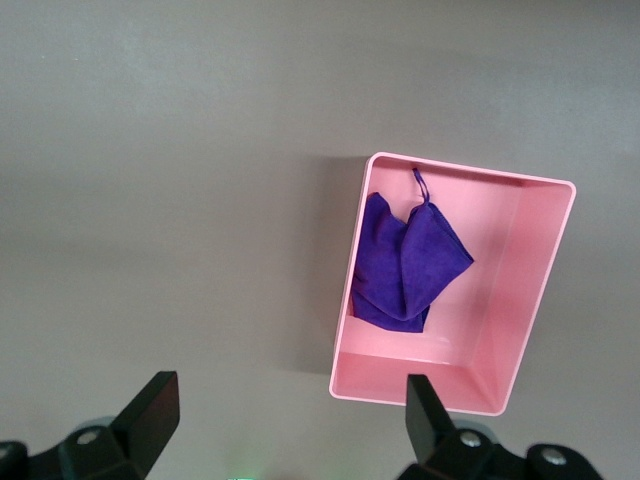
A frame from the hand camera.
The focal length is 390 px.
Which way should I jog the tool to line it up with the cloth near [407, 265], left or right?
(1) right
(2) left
1
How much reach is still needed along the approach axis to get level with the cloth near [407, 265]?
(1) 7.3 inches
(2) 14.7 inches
2
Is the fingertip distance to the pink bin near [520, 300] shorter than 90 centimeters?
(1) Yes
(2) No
1
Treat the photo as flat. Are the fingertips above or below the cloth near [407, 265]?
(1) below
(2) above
1
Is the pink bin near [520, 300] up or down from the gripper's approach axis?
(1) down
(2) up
1
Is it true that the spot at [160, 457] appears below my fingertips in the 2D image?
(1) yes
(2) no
1
